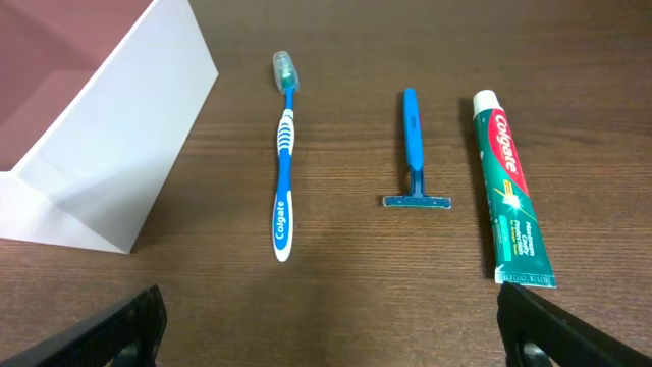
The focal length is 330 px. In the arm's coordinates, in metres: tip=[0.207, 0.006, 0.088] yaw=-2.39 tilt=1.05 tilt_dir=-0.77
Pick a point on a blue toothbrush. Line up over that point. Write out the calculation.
Blue toothbrush: pixel (284, 153)
Going straight down, the gripper lands at: (338, 355)
Error right in the picture ≈ -0.038 m
Error up in the picture ≈ 0.133 m
Picture right, in the arm's axes = (cos(yaw), sin(yaw)) = (cos(-2.39), sin(-2.39)) = (-0.731, -0.683)
Picture up, in the arm's axes = (-sin(yaw), cos(yaw)) = (0.683, -0.731)
Move = error right * picture right + error up * picture up = -0.038 * (-0.731, -0.683) + 0.133 * (0.683, -0.731) = (0.119, -0.071) m
Target = tip + move = (0.207, 0.006) + (0.119, -0.071) = (0.326, -0.065) m
Distance to move = sqrt(0.119^2 + (-0.071)^2) = 0.139 m
Lined up already (within 0.02 m)? 0.139 >= 0.02, so no
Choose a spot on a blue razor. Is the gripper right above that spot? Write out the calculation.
Blue razor: pixel (413, 153)
Going straight down, the gripper lands at: (338, 355)
Error right in the picture ≈ 0.053 m
Error up in the picture ≈ 0.123 m
Picture right, in the arm's axes = (cos(yaw), sin(yaw)) = (cos(-2.39), sin(-2.39)) = (-0.731, -0.683)
Picture up, in the arm's axes = (-sin(yaw), cos(yaw)) = (0.683, -0.731)
Move = error right * picture right + error up * picture up = 0.053 * (-0.731, -0.683) + 0.123 * (0.683, -0.731) = (0.045, -0.126) m
Target = tip + move = (0.207, 0.006) + (0.045, -0.126) = (0.252, -0.120) m
Distance to move = sqrt(0.045^2 + (-0.126)^2) = 0.134 m
Lined up (within 0.02 m)? 0.134 >= 0.02, so no
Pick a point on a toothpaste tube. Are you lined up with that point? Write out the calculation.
Toothpaste tube: pixel (511, 189)
Going straight down, the gripper lands at: (338, 355)
Error right in the picture ≈ 0.111 m
Error up in the picture ≈ 0.091 m
Picture right, in the arm's axes = (cos(yaw), sin(yaw)) = (cos(-2.39), sin(-2.39)) = (-0.731, -0.683)
Picture up, in the arm's axes = (-sin(yaw), cos(yaw)) = (0.683, -0.731)
Move = error right * picture right + error up * picture up = 0.111 * (-0.731, -0.683) + 0.091 * (0.683, -0.731) = (-0.019, -0.142) m
Target = tip + move = (0.207, 0.006) + (-0.019, -0.142) = (0.188, -0.136) m
Distance to move = sqrt((-0.019)^2 + (-0.142)^2) = 0.143 m
Lined up (within 0.02 m)? 0.143 >= 0.02, so no
